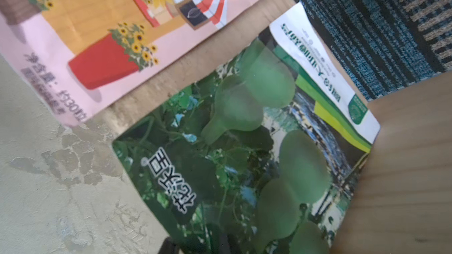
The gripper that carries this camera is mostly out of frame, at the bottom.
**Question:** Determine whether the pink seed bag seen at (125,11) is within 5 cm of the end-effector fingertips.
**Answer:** no

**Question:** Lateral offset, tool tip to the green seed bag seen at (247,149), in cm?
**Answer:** 2.5 cm to the right

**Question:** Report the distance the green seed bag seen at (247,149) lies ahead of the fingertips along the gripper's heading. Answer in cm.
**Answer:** 4.1 cm

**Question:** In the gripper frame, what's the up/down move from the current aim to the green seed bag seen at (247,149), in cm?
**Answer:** 2.1 cm up

